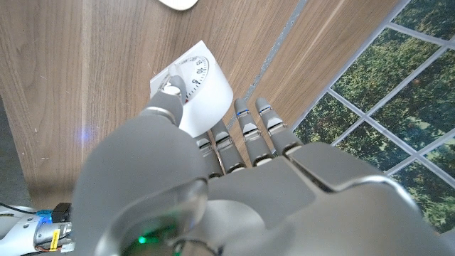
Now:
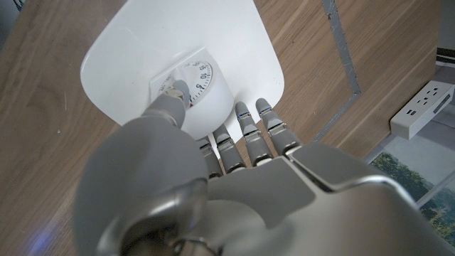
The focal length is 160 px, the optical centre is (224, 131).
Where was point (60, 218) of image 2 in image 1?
[88, 78]
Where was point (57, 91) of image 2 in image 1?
out of view
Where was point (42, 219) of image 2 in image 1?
[75, 78]
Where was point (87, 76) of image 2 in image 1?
out of view
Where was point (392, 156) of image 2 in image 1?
out of view
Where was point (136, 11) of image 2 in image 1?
out of view
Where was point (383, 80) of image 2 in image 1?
out of view
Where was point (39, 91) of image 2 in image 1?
out of view
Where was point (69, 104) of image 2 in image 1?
out of view
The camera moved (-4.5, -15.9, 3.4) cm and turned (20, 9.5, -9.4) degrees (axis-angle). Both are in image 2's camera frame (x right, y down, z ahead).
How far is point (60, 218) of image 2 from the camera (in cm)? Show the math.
Match in image 1: (88, 78)
Lens distortion: small, but non-square pixels can throw off triangulation
Depth ≈ 24.5 cm
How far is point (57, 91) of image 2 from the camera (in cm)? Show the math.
Match in image 1: out of view, so can't triangulate
Depth ≈ 17.8 cm
